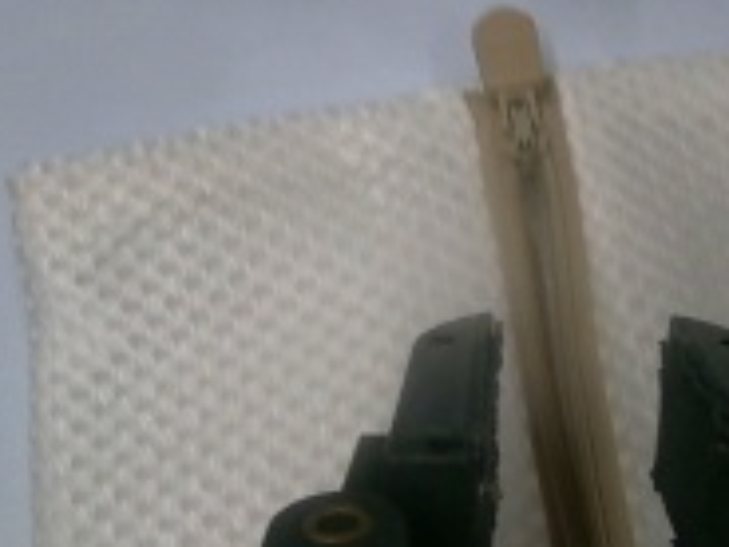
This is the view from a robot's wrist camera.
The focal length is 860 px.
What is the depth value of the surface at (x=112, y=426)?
Around 140 mm
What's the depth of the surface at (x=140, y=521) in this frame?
Around 134 mm
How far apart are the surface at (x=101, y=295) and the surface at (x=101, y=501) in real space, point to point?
Around 33 mm
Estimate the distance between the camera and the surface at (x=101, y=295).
Around 145 mm
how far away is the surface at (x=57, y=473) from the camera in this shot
Around 139 mm
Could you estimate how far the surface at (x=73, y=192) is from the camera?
Around 152 mm
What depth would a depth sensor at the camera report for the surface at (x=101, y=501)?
Around 136 mm
